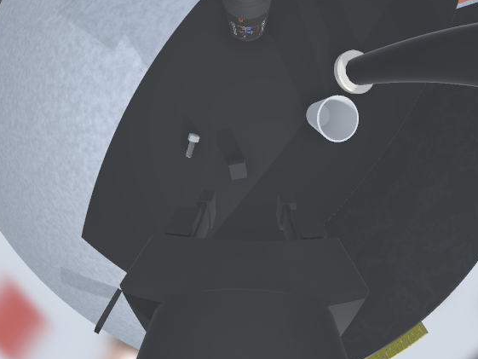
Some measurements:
The straight-line distance between the gripper tips and the cube at (x=238, y=169) is 0.225 metres.
The bolt at (x=192, y=144) is positioned to the gripper's left.
Centering the claw on the cup at (x=334, y=118) means moving it 0.164 metres right and 0.056 metres up.
